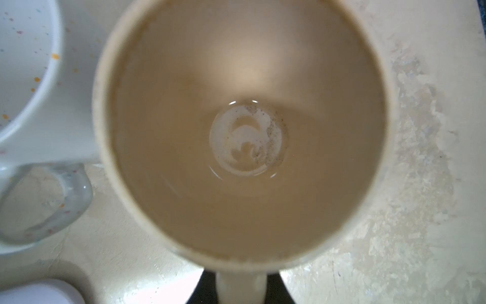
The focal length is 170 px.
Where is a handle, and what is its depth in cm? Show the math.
Pixel: (240, 288)
Edge pixels: (216, 288), (266, 288)
Span in the image = 266 - 216 = 50 px
Physical span ≈ 1.7 cm
Depth = focal length · physical span / span in the image = 170 · 1.7 / 50 = 5.8 cm
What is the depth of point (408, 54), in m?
0.183
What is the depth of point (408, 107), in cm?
17.8
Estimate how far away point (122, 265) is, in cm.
15.3
